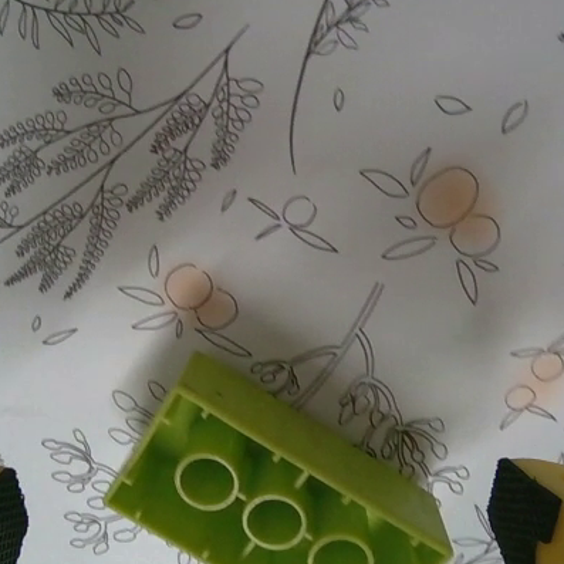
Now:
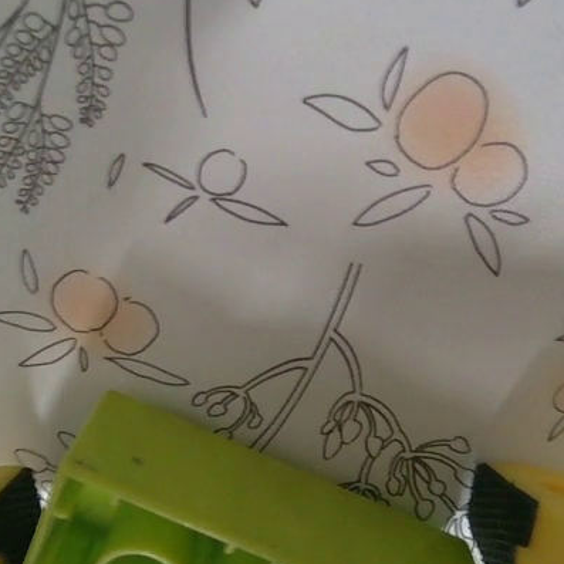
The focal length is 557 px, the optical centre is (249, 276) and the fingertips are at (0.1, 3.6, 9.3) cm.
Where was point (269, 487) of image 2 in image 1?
[302, 433]
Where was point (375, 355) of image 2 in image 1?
[385, 351]
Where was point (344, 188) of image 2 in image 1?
[379, 232]
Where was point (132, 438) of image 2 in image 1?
[214, 380]
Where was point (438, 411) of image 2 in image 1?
[424, 397]
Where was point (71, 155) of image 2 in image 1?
[200, 186]
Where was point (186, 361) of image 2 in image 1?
[252, 338]
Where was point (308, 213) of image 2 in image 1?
[353, 246]
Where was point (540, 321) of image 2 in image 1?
[500, 340]
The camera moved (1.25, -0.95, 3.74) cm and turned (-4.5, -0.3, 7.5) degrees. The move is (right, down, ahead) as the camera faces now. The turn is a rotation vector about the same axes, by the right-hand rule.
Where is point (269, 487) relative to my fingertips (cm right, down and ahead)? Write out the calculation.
Match in image 1: (302, 433)
Lens distortion: small
With the camera's turn undone = (302, 433) rotated by (4.5, 0.3, -7.5) degrees = (321, 379)
Disparity in y = 379 - 487 = -108 px
Pixels from centre = 379 - 276 = 103 px
Depth = (focal length · move down - pixels from centre · move ahead) / disparity = (557 · (-0.95) - 103 · 3.74) / (-108) = (-529.15 - 385.22) / (-108) = -914.37 / (-108) = 8.5 cm
Right of the camera = (x - centre x) · depth / focal length = (269 - 249) · 8.5 / 557 = 0.3 cm
Down from the camera = (y - centre y) · depth / focal length = (487 - 276) · 8.5 / 557 = 3.2 cm
From the fingertips = (right, down, depth) - fingertips = (0.3, 3.2, 8.5) - (0.1, 3.6, 9.3) = (0.2, -0.4, -0.8) cm
Between the fingers? yes
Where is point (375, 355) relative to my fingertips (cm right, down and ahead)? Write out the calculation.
Match in image 1: (385, 351)
Lens distortion: small
With the camera's turn undone = (385, 351) rotated by (4.5, 0.3, -7.5) degrees = (393, 289)
Disparity in y = 289 - 355 = -66 px
Pixels from centre = 289 - 276 = 13 px
Depth = (focal length · move down - pixels from centre · move ahead) / disparity = (557 · (-0.95) - 13 · 3.74) / (-66) = (-529.15 - 48.62) / (-66) = -577.77 / (-66) = 8.8 cm
Right of the camera = (x - centre x) · depth / focal length = (375 - 249) · 8.8 / 557 = 2.0 cm
Down from the camera = (y - centre y) · depth / focal length = (355 - 276) · 8.8 / 557 = 1.2 cm
From the fingertips = (right, down, depth) - fingertips = (2.0, 1.2, 8.8) - (0.1, 3.6, 9.3) = (1.9, -2.4, -0.5) cm
Between the fingers? no
